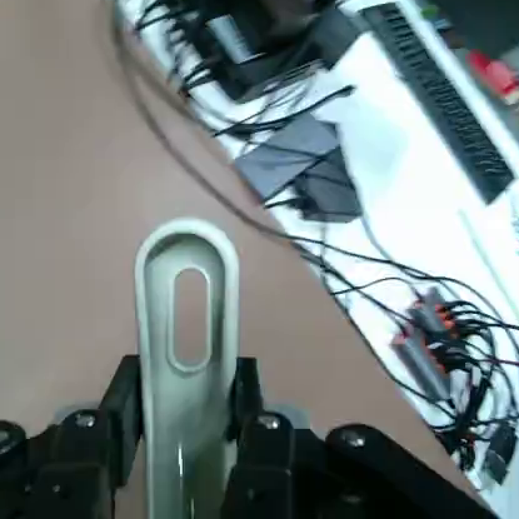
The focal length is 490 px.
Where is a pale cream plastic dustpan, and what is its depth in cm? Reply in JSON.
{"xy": [185, 397], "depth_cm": 15.0}
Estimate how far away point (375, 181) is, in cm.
76.8
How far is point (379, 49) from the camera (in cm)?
93.3
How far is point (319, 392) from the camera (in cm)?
56.6
